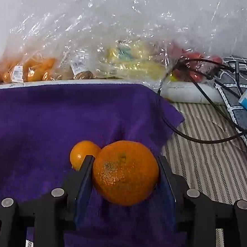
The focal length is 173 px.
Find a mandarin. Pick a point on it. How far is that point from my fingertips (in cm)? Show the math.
Where the fingertips would meet: pixel (126, 163), depth ≈ 12.9 cm
Mandarin: pixel (125, 172), depth ≈ 9.1 cm
Forward = object depth - fingertip depth = 9.1 - 12.9 = -3.8 cm
Right of the fingertips ≈ -0.1 cm
Down from the fingertips ≈ -0.6 cm
Straight-line distance = sqrt(forward^2 + right^2 + down^2) = sqrt((-3.8)^2 + (-0.1)^2 + (-0.6)^2) = 3.8 cm
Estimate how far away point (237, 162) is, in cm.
17.7
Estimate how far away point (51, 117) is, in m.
0.243
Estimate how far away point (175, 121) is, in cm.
21.3
